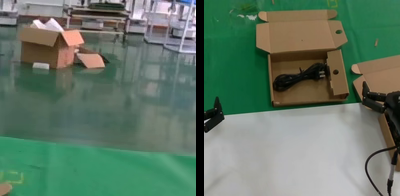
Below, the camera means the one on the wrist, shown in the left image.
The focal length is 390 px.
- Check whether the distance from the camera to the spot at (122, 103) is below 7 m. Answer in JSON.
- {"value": true}
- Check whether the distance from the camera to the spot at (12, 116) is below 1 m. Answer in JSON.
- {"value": false}
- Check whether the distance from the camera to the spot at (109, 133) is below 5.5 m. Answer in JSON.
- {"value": true}
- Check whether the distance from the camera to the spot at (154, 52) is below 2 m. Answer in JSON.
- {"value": false}
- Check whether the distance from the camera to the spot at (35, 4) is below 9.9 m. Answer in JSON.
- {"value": true}
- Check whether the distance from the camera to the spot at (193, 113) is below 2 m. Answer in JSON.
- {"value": false}
